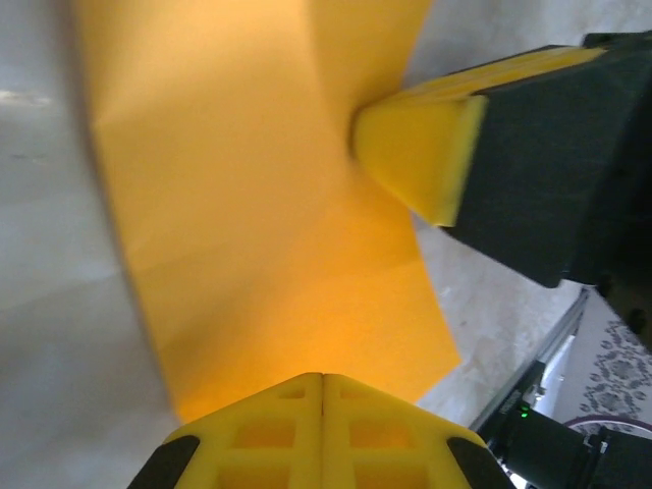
Compute the depth of point (95,261) in camera coordinates. (Unit: centimetres) Answer in a sentence.
Answer:
Point (95,261) sits about 7.8 cm away.
Which of these is closer to the viewer: point (390,328) or point (336,141)? Tell me briefly.
Answer:
Point (336,141), by the look of it.
How far does point (23,195) lie from the point of view of this shot? (Unit: centimetres) Tell me briefly.
Answer:
About 6.7 cm.
In this picture, how far from the camera is point (255,174)? (Unit: centimetres) Answer in a sentence.
Answer:
Its depth is about 10.0 cm.
